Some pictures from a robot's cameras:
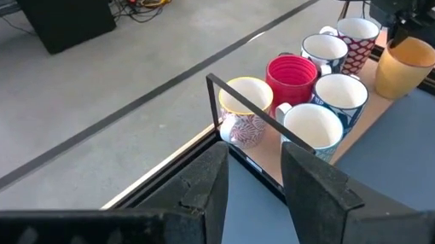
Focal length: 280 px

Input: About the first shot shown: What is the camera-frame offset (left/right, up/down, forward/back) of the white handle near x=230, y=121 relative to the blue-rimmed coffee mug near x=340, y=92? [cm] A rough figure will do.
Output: left 17, then down 4, then back 1
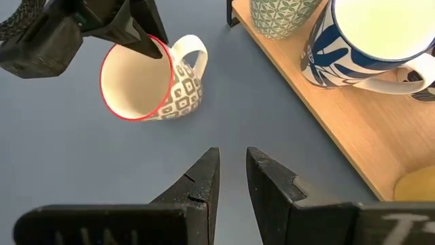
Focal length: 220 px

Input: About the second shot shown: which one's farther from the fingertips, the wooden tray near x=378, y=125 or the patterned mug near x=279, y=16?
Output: wooden tray
